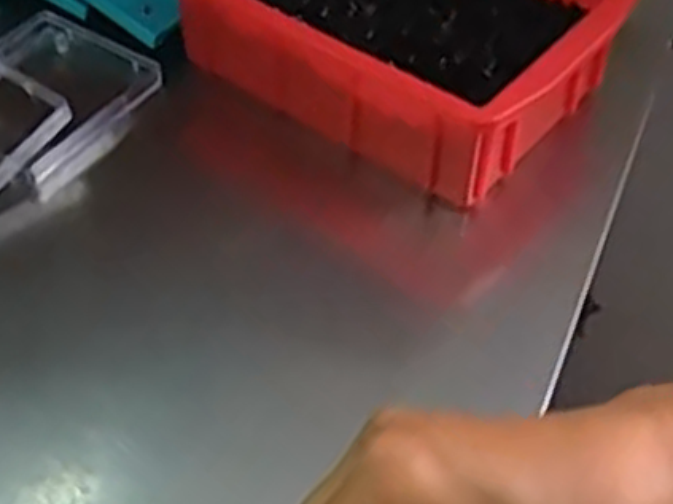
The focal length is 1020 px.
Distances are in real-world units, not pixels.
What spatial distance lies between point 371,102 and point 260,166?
9.8 centimetres

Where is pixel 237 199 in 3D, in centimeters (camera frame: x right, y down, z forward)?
(-5.5, -2.8, 57.3)

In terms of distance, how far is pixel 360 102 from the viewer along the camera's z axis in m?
0.480

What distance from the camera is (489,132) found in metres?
0.440

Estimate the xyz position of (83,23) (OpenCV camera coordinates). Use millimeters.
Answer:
(-135, -120, 555)

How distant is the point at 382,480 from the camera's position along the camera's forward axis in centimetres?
26.5

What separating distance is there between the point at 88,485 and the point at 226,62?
9.36 inches

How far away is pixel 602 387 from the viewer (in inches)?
40.08

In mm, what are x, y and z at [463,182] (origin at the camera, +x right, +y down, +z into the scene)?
(57, -30, 469)

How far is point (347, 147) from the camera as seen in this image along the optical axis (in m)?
0.508

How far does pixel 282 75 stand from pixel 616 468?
0.292m

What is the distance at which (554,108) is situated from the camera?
52.2 centimetres

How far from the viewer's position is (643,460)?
26.8cm

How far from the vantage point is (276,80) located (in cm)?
50.8

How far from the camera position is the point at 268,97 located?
520mm

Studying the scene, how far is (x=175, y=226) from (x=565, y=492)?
0.369 metres
